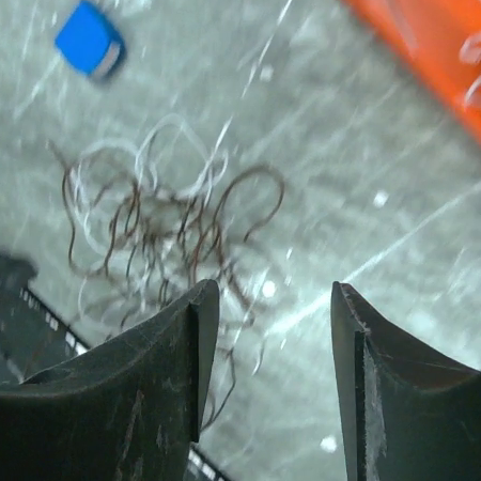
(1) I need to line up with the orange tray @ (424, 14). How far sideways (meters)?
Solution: Right: 0.080 meters
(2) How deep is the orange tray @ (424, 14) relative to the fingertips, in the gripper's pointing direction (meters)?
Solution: 0.183 meters
